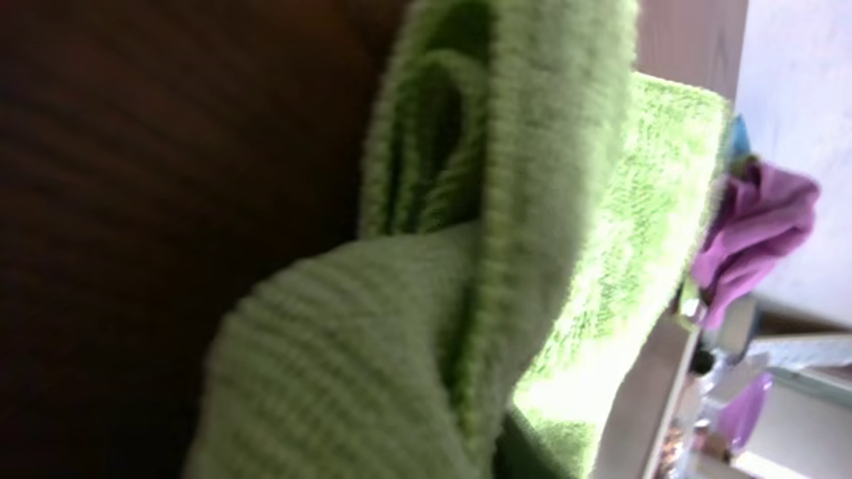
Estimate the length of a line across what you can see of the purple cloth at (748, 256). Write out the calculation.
Real size ≈ 16.5 cm
Edges: (730, 302), (782, 171)
Apparent size = √((782 − 730)² + (302 − 171)²) = 141 px
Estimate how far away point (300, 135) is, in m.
0.07
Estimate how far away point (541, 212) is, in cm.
6.9
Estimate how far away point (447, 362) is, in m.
0.06
